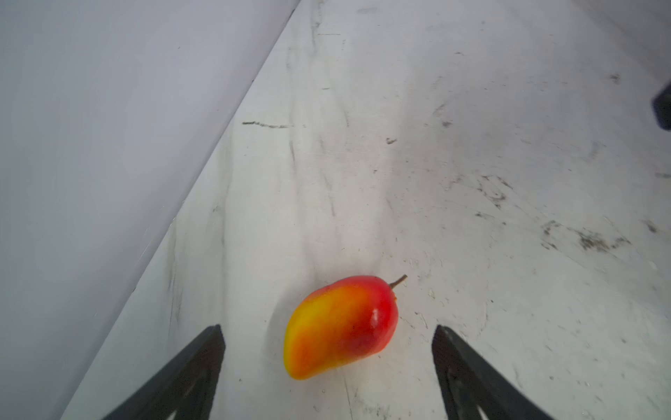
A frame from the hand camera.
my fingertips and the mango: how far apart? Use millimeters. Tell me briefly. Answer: Around 51 mm to the mango.
